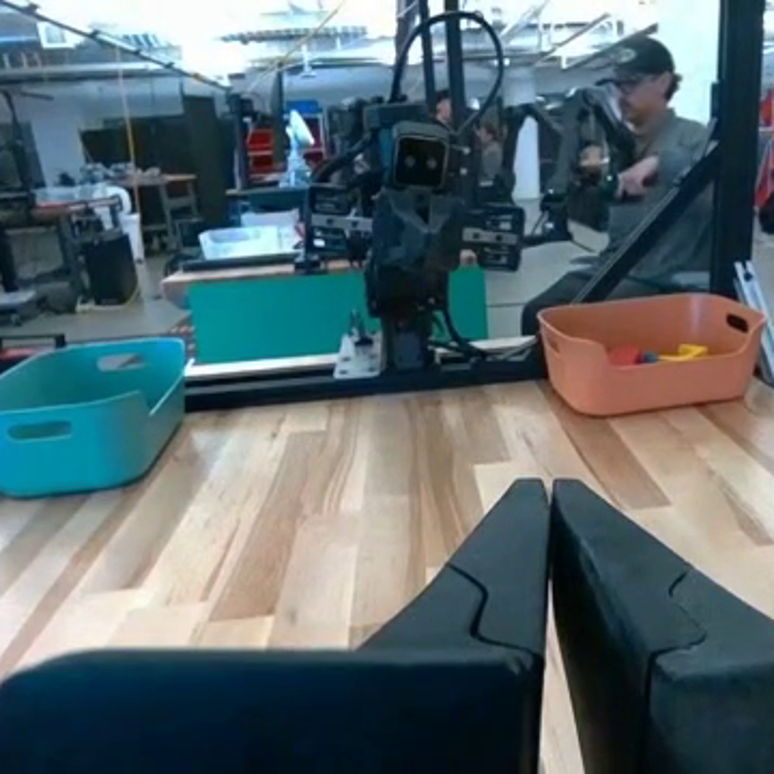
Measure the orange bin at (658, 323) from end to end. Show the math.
Real size ≈ 20.0 cm
Edges: (546, 365), (758, 342)
Size in pixels = √((758 - 546)² + (365 - 342)²) = 213 px
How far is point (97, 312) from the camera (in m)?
4.322
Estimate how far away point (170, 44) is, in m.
4.007
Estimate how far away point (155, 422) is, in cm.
60.4
